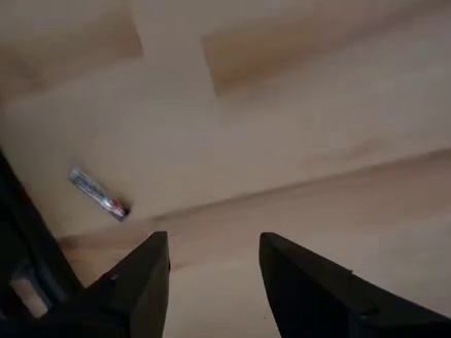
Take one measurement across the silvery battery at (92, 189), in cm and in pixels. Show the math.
Real size ≈ 4.4 cm
Opposite edges: (70, 172), (127, 216)
Size in pixels = √((127 − 70)² + (216 − 172)²) = 72 px
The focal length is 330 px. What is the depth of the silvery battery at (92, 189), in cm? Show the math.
Distance from the camera = focal length × real size / size in pixels = 330 × 4.4 / 72 = 20.2 cm
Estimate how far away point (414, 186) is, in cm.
19.3
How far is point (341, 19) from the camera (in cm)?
15.4
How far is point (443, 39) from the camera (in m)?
0.16
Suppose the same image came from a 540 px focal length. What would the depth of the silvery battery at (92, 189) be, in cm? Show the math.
Distance from the camera = focal length × real size / size in pixels = 540 × 4.4 / 72 = 33.0 cm
